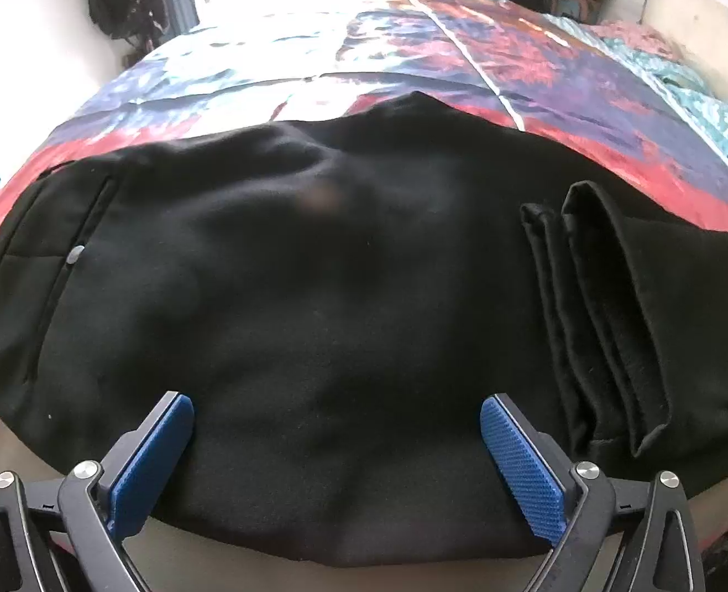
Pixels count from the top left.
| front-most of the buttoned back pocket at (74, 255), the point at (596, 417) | the point at (596, 417) |
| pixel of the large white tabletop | not in this picture |
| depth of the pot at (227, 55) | no pot in this image |
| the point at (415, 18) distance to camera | 556 millimeters |
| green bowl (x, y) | not in frame |
